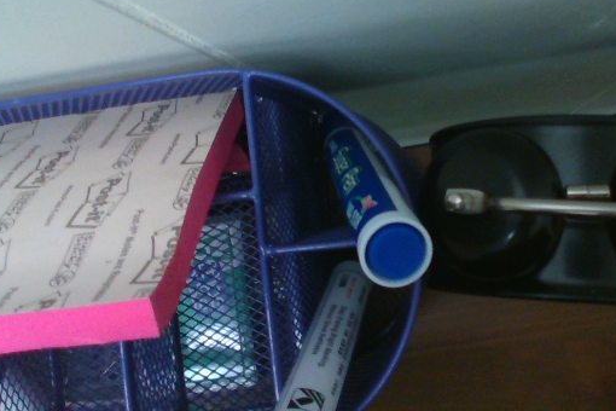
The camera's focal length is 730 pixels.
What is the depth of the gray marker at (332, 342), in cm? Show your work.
Real span ≈ 1.4 cm
Opposite edges: (308, 332), (353, 351)
Span in the image = sqrt((353 - 308)^2 + (351 - 332)^2) = 49 px
Depth = focal length * real span / span in the image = 730 * 1.4 / 49 = 20.9 cm
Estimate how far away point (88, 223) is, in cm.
18.4
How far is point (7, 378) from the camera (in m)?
0.226
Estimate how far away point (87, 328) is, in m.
0.156
